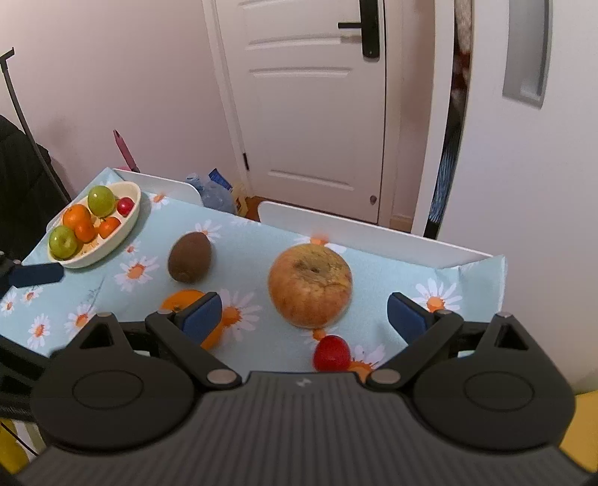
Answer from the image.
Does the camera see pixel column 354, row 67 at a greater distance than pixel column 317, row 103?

Nope

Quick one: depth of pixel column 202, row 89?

About 115.1 centimeters

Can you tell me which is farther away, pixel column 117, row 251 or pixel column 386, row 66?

Pixel column 386, row 66

